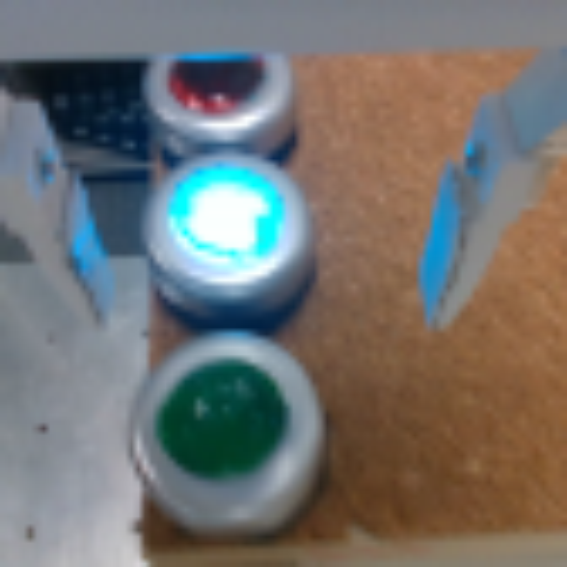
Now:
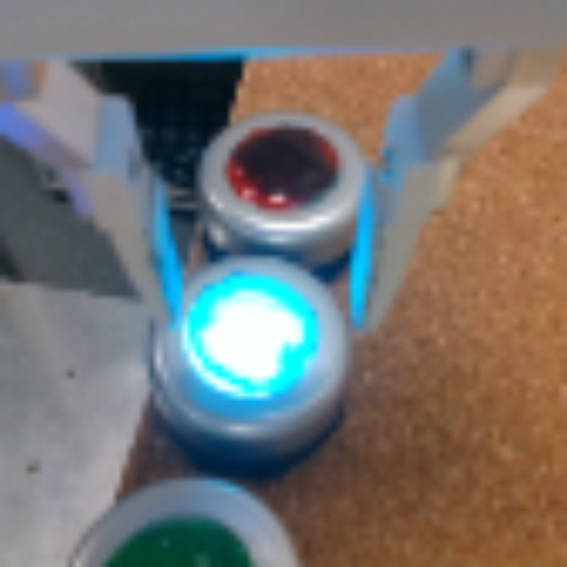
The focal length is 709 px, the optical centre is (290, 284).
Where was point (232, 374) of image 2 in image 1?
[220, 248]
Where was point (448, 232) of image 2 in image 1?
[370, 106]
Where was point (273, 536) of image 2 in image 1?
[283, 361]
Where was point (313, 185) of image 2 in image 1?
[247, 83]
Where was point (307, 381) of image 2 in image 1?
[281, 241]
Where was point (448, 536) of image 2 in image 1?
[420, 341]
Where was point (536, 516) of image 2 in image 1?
[485, 310]
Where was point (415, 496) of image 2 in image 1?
[387, 318]
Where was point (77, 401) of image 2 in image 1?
[65, 362]
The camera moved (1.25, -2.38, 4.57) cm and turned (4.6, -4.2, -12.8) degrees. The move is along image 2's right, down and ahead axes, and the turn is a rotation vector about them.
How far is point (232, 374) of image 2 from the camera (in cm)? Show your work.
Same point in image 1: (220, 248)
Lens distortion: small
Corrected for the turn = (220, 248) rotated by (-4.6, 4.2, 12.8) degrees = (275, 296)
Disparity in y = 296 - 374 = -78 px
Pixels from centre = 296 - 284 = 12 px
Depth = (focal length · move down - pixels from centre · move ahead) / disparity = (709 · (-2.38) - 12 · 4.57) / (-78) = (-1687.42 - 54.84) / (-78) = -1742.26 / (-78) = 22.3 cm
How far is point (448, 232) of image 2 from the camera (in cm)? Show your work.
Same point in image 1: (370, 106)
Lens distortion: small
Corrected for the turn = (370, 106) rotated by (-4.6, 4.2, 12.8) degrees = (452, 191)
Disparity in y = 191 - 232 = -41 px
Pixels from centre = 191 - 284 = -93 px
Depth = (focal length · move down - pixels from centre · move ahead) / disparity = (709 · (-2.38) - (-93) · 4.57) / (-41) = (-1687.42 - (-425.01)) / (-41) = -1262.41 / (-41) = 30.8 cm
